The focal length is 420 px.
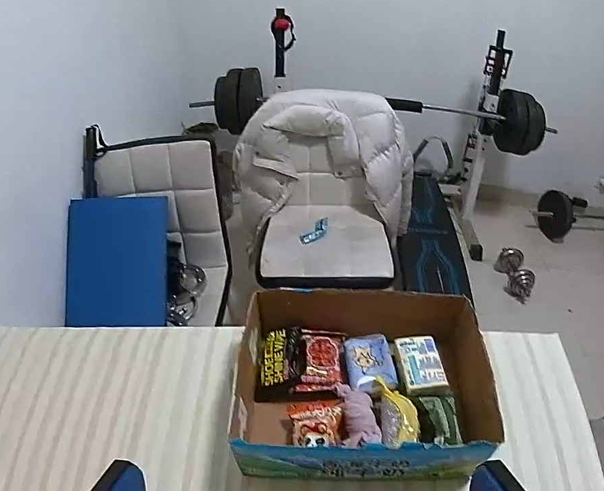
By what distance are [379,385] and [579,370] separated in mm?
1306

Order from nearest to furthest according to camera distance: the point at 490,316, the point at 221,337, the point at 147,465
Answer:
1. the point at 147,465
2. the point at 221,337
3. the point at 490,316

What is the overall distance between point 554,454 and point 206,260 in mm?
973

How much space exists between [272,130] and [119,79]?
52.4 cm

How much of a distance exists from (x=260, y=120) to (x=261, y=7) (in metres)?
0.816

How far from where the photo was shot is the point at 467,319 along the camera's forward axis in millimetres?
536

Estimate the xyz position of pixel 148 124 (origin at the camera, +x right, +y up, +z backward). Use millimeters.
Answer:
(-557, 469, -1446)

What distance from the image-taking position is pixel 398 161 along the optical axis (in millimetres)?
1286

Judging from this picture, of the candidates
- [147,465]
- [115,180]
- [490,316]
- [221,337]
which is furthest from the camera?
[490,316]

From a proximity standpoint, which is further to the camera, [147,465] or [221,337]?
[221,337]

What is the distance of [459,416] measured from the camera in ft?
1.632

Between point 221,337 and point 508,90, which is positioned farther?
point 508,90

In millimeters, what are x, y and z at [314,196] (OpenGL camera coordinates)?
(40, 161, -1382)

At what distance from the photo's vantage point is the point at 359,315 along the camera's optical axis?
59.9cm

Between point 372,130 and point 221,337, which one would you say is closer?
point 221,337

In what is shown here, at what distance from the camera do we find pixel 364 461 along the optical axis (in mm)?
407

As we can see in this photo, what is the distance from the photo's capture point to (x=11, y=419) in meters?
0.509

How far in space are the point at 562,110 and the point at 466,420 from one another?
6.602ft

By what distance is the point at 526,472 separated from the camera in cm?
44.6

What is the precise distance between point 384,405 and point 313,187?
0.964 metres

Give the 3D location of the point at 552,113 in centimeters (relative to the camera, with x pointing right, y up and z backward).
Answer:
(127.7, 76.8, -184.6)

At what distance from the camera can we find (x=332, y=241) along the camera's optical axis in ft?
4.125

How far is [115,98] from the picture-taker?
3.860 ft
